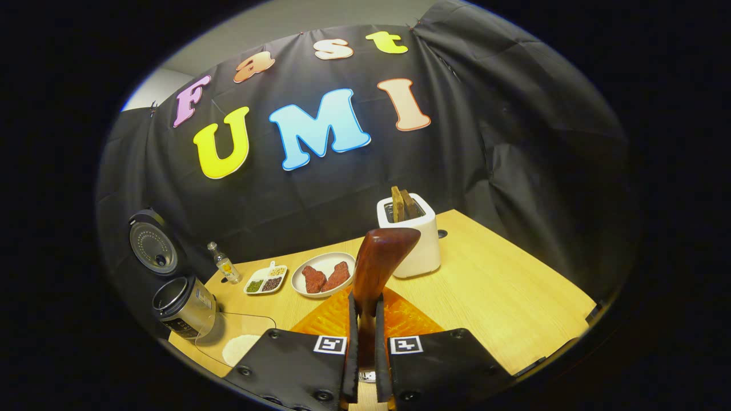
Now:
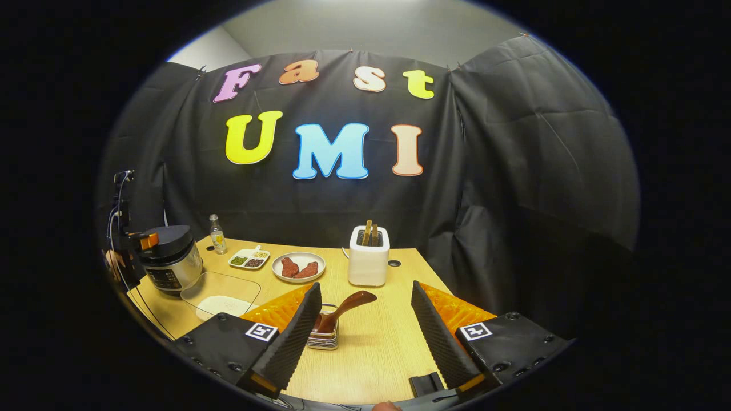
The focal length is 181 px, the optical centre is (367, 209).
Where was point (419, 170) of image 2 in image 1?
[426, 120]
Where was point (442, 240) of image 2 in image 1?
[479, 192]
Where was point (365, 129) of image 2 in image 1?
[348, 93]
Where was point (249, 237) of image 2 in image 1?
[260, 255]
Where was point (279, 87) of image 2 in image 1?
[236, 86]
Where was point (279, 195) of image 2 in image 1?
[276, 195]
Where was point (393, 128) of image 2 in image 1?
[379, 85]
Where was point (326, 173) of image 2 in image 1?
[322, 152]
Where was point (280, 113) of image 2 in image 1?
[245, 108]
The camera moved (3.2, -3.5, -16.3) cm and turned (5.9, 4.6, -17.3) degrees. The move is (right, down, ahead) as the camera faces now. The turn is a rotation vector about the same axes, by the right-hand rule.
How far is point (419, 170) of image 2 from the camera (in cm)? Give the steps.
In image 1: (426, 120)
Lens distortion: too large to triangulate
Depth by eye ~ 89.3 cm
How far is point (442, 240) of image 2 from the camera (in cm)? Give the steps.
In image 1: (479, 192)
Lens distortion: too large to triangulate
Depth by eye ~ 87.5 cm
